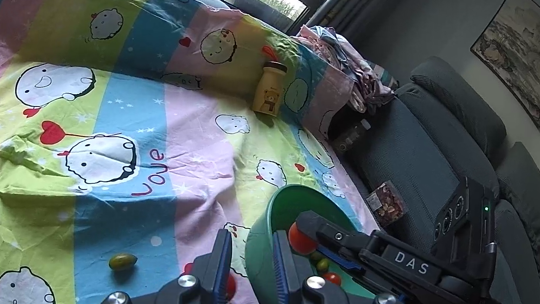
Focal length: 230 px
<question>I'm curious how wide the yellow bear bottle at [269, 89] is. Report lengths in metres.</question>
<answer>About 0.066 m.</answer>
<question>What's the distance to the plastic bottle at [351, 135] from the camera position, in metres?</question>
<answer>Depth: 0.758 m.</answer>
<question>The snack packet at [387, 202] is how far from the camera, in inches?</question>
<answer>About 25.1 in from the camera.</answer>
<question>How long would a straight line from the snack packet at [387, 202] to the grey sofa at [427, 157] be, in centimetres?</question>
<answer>I'd say 26.8 cm.</answer>
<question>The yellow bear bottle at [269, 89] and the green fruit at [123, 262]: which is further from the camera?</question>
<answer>It's the yellow bear bottle.</answer>
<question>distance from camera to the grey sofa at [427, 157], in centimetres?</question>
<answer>It's roughly 68.5 cm from the lens.</answer>
